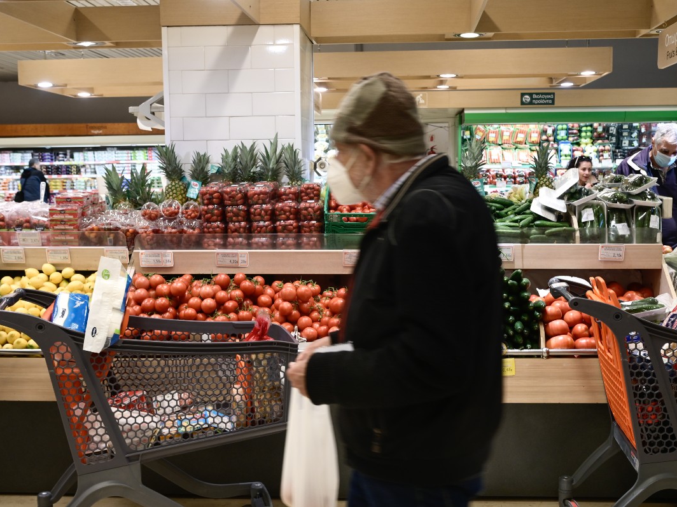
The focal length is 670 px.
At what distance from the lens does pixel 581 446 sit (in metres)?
3.00

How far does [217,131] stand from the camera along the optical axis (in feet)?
17.0

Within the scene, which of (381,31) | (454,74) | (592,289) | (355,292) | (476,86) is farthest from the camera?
(476,86)

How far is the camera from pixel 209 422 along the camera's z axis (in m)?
2.35

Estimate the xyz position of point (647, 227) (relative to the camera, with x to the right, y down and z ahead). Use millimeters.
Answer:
(1665, -139, 3578)

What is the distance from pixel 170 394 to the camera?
2.34 meters

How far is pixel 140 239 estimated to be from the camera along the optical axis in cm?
351

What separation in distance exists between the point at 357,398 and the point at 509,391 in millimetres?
1716

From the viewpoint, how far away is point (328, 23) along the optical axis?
556 centimetres

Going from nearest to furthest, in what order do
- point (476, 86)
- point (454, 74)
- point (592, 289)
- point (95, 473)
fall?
point (95, 473) → point (592, 289) → point (454, 74) → point (476, 86)

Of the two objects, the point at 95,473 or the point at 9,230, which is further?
the point at 9,230

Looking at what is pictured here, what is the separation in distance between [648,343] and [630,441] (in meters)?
0.42

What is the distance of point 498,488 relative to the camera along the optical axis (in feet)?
9.95

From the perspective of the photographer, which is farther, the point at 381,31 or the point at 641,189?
the point at 381,31

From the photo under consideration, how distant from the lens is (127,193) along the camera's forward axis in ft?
14.6

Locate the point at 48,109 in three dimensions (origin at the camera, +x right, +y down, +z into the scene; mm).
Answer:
(-5992, -2974, 13876)

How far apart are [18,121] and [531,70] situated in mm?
11059

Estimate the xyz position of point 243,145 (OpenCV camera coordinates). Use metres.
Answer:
(-0.66, -0.75, 4.64)

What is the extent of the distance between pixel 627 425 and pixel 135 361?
175 centimetres

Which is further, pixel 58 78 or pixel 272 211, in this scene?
pixel 58 78

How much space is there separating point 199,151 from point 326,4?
5.39 feet

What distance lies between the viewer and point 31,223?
4.43m

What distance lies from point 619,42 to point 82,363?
11.0m
